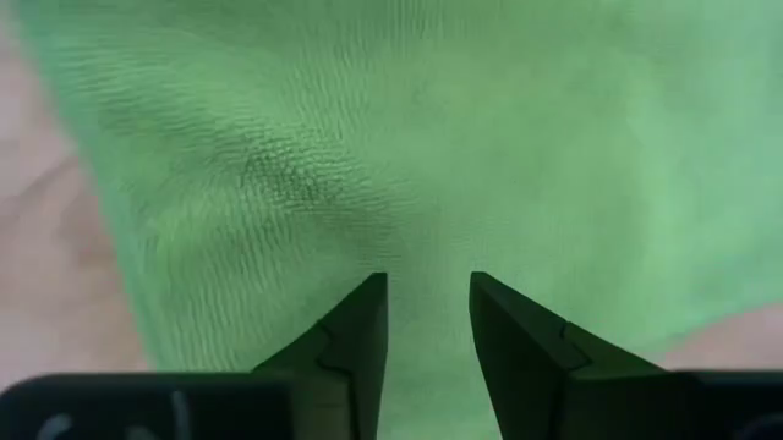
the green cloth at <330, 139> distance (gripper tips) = 5.1 cm.
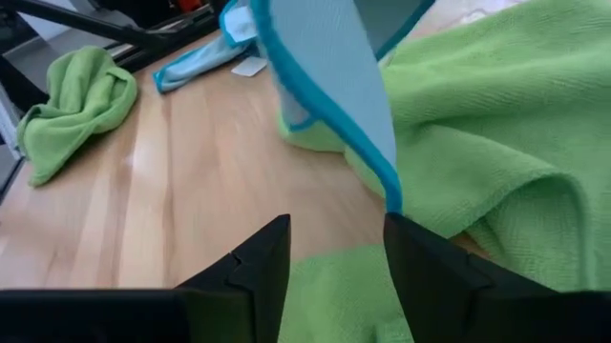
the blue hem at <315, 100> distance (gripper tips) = 4.8 cm.
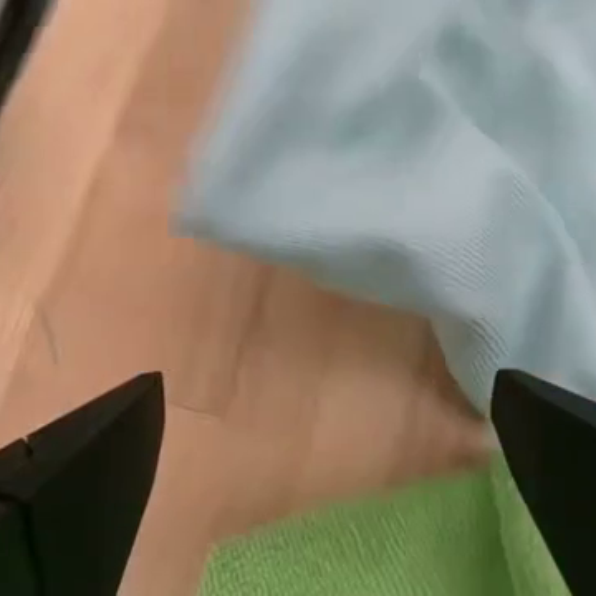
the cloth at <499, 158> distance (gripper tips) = 9.1 cm.
